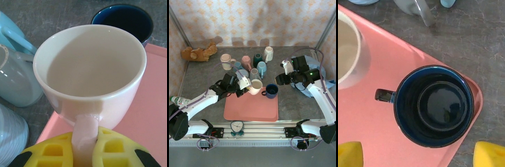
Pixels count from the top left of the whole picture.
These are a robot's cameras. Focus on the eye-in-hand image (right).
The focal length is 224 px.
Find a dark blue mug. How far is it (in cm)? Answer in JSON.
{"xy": [432, 106], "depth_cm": 32.0}
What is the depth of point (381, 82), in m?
0.352
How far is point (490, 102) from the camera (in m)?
0.312
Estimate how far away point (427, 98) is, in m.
0.323
